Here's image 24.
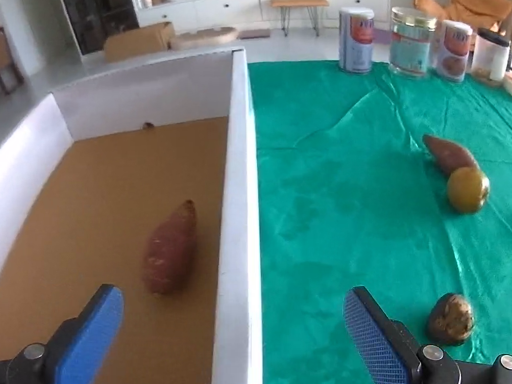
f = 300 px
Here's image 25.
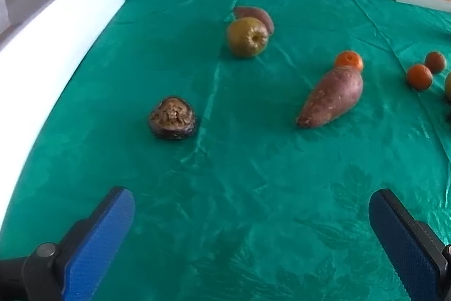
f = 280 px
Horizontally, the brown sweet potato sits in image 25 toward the right.
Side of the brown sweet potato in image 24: left.
